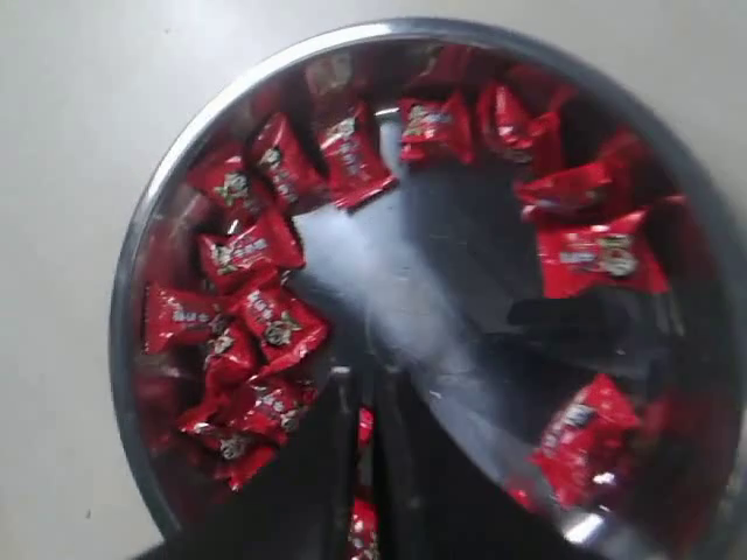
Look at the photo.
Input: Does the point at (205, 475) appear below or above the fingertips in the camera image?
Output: below
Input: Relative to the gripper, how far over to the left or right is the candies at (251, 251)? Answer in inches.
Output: 2.0 in to the left
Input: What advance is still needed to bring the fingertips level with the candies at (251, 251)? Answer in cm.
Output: 13.2 cm
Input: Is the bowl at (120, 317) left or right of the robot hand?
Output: left
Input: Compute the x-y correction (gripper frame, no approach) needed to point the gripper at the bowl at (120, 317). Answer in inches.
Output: 4.0 in to the left; 1.4 in down
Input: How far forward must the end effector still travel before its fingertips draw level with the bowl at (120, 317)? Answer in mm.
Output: 112 mm
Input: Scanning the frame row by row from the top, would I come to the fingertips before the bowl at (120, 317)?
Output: no
